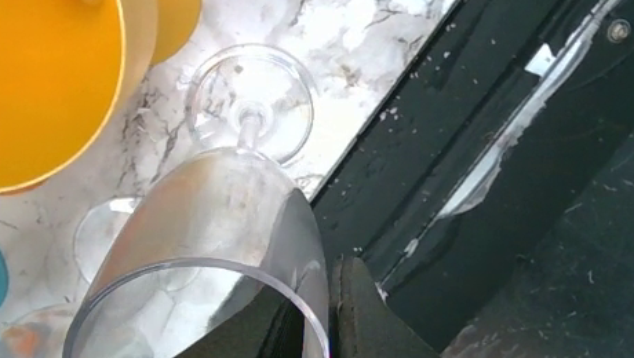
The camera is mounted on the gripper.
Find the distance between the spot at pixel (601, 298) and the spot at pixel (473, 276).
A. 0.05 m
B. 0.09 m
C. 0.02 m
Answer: B
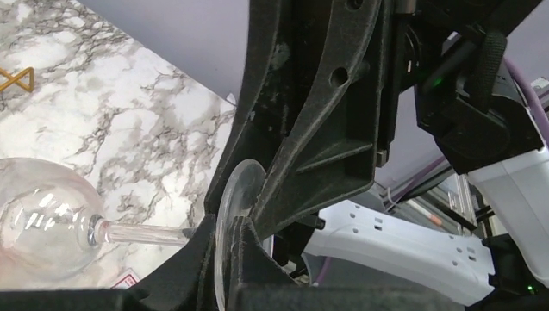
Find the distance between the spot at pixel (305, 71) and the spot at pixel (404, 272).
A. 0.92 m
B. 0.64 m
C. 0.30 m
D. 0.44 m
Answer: C
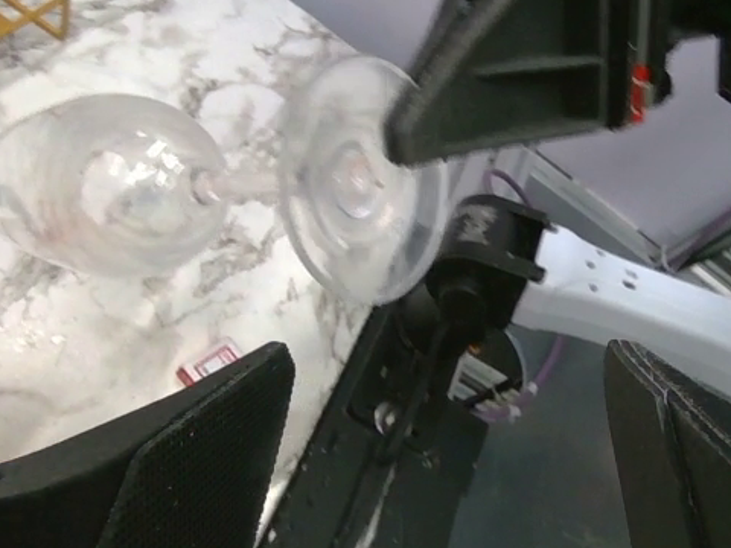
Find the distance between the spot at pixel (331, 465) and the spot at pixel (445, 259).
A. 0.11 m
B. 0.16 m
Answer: B
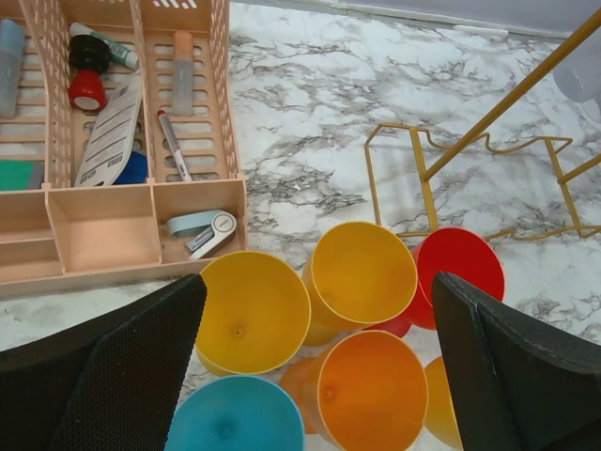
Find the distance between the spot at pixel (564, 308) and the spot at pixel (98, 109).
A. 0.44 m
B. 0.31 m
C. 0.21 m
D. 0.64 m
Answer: D
